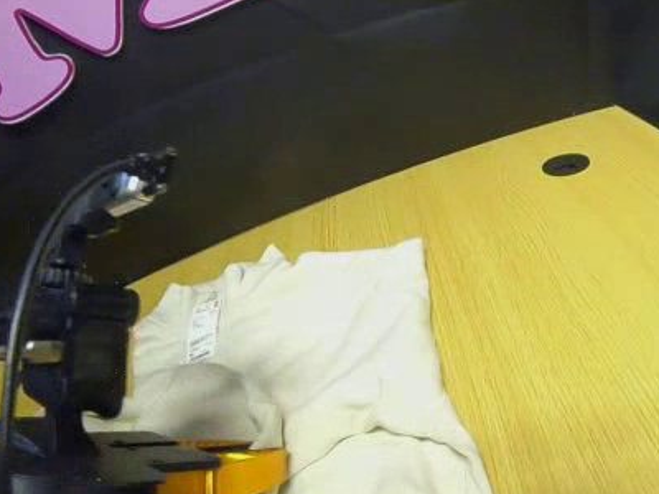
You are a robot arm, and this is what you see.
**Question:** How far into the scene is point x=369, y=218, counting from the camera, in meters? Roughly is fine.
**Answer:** 0.61 m

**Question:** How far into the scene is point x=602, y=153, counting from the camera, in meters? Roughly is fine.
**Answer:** 0.53 m

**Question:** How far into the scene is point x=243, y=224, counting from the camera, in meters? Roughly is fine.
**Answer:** 0.72 m

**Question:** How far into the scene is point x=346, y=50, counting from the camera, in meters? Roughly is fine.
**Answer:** 0.57 m

